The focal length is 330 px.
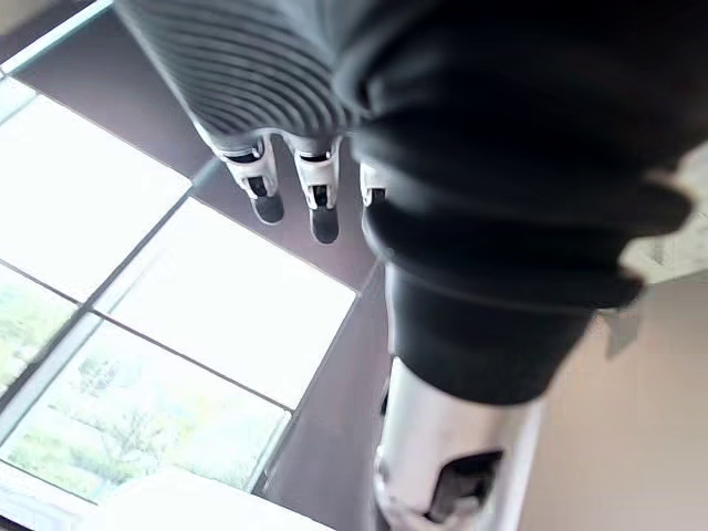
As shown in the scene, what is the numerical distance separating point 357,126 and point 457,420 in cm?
8.8

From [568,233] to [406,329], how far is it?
0.047 metres

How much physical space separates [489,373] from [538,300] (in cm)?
4.0

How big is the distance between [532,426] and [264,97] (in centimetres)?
12.5

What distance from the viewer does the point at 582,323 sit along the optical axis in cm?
7.6

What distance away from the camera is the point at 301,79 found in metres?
0.066

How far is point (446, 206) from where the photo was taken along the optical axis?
6.2cm

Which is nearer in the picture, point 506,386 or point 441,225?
point 441,225

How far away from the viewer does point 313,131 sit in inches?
3.50

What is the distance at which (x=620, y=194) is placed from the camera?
52mm

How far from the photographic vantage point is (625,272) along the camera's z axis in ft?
0.203

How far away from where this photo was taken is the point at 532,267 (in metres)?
0.060

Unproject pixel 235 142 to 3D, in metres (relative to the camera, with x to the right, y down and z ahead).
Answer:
(-0.038, -0.039, 0.097)

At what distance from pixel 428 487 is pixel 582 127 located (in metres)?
0.116

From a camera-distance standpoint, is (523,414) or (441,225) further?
(523,414)

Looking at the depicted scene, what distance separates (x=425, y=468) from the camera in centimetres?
11.4

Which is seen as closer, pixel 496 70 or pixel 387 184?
pixel 496 70

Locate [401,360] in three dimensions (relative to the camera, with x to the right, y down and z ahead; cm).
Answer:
(1.1, 2.6, 10.4)

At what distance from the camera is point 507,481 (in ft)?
0.368

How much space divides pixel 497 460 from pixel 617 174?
0.095 meters

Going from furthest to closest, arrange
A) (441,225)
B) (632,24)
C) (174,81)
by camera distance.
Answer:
1. (174,81)
2. (441,225)
3. (632,24)

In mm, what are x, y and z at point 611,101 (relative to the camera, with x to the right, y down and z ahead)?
(42, -30, 56)

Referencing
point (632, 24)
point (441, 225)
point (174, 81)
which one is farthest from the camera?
point (174, 81)
